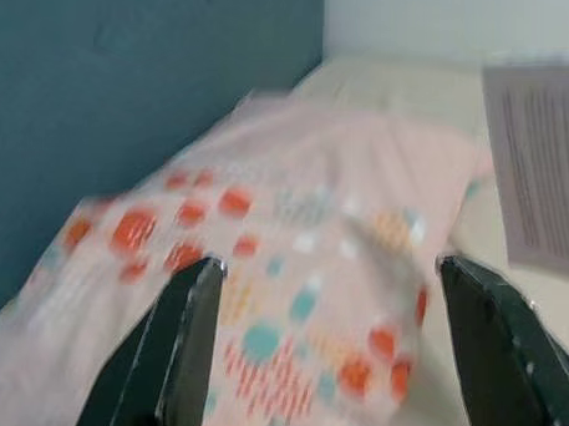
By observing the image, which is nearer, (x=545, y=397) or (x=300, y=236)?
(x=545, y=397)

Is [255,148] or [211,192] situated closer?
[211,192]

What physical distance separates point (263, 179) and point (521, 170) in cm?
29.8

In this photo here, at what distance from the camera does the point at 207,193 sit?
506 millimetres

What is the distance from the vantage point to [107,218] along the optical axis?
472 millimetres

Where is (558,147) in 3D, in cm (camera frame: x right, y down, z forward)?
(14.6, -3.5, 26.4)

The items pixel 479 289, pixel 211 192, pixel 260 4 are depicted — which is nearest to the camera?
pixel 479 289

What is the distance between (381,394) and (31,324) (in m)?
0.293

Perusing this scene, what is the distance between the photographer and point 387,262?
1.581ft

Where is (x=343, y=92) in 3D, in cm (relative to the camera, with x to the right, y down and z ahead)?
(11.3, -23.2, 96.6)

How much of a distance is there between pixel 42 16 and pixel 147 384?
0.486 meters

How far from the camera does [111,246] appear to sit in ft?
1.511

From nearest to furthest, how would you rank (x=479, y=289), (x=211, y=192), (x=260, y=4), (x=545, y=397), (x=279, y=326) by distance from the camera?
(x=545, y=397) → (x=479, y=289) → (x=279, y=326) → (x=211, y=192) → (x=260, y=4)

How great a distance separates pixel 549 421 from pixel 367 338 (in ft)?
1.220

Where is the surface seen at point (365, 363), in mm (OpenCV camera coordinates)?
(66, 122, 420)

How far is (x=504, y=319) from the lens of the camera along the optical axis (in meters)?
0.083

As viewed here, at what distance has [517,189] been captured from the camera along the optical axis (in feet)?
0.976

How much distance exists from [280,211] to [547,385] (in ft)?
1.409

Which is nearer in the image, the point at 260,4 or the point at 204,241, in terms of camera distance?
the point at 204,241

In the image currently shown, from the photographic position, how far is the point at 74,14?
0.495m

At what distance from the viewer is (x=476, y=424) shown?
90 mm

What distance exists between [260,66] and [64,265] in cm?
54.1

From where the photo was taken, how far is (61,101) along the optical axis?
0.514 meters
